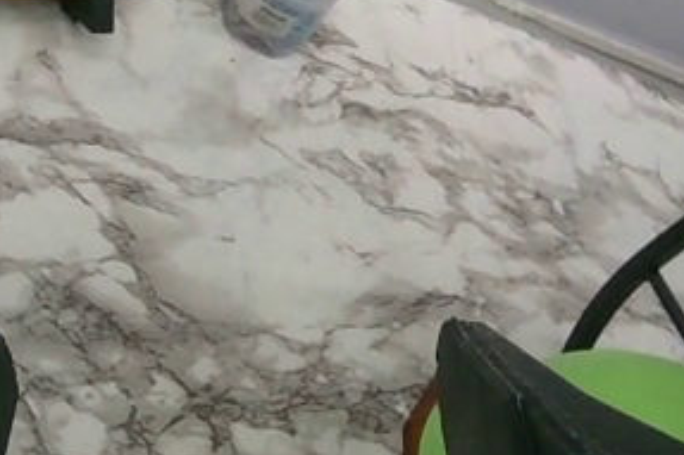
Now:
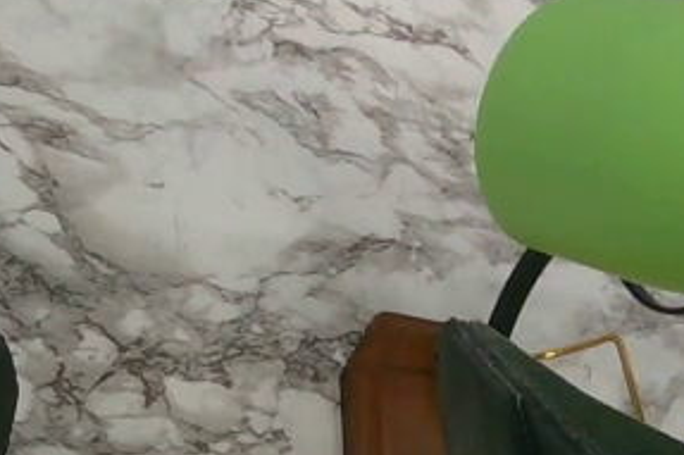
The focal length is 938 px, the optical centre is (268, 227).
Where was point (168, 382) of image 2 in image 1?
[234, 428]
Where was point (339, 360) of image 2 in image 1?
[402, 412]
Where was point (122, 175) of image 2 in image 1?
[195, 228]
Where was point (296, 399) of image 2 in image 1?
[359, 448]
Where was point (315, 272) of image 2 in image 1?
[379, 326]
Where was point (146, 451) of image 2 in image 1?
out of view
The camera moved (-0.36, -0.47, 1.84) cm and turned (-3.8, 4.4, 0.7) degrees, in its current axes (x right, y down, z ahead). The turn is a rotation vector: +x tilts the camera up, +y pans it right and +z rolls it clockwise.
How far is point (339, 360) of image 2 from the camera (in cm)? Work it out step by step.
Same point in image 1: (402, 412)
Lens distortion: small
Without the rotation = (402, 412) rotated by (3.8, -4.4, -0.7) degrees = (330, 346)
Disparity in y = 346 - 360 = -14 px
Pixels from centre = 346 - 227 = 119 px
Depth = (focal length × move down - pixels from centre × move ahead) / disparity = (938 × (-0.47) - 119 × 1.84) / (-14) = (-440.86 - 218.96) / (-14) = -659.82 / (-14) = 47.1 cm
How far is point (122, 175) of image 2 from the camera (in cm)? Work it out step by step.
Same point in image 1: (195, 228)
Lens distortion: small
Without the rotation = (195, 228) rotated by (3.8, -4.4, -0.7) degrees = (121, 167)
Disparity in y = 167 - 175 = -8 px, too small to triangulate
Depth ≈ 44.9 cm
